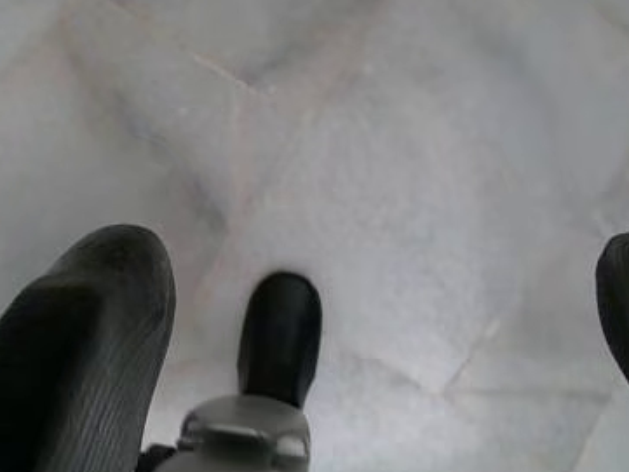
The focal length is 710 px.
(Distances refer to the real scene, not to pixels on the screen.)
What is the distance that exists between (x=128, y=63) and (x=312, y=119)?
183mm

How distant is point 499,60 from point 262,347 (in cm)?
34.5

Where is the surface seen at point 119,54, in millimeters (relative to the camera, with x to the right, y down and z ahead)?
(-186, -172, 650)

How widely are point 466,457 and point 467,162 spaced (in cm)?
27.3

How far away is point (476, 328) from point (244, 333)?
21.5 centimetres

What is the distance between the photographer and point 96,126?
65.0 centimetres

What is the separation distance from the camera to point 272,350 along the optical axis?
625mm

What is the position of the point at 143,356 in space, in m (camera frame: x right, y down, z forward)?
(-0.021, 0.015, 0.084)

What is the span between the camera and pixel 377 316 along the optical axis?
658 millimetres

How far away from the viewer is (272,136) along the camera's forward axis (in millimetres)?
653

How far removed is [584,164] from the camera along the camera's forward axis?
0.664m

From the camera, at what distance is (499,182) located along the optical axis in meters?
0.660

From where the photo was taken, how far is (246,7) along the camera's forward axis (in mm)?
652

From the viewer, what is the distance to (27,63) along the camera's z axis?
0.647m

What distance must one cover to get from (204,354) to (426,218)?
0.243 meters

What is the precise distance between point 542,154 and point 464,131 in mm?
76

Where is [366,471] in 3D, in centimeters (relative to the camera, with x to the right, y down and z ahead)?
(4.7, 21.8, 66.1)

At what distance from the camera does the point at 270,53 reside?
0.653m
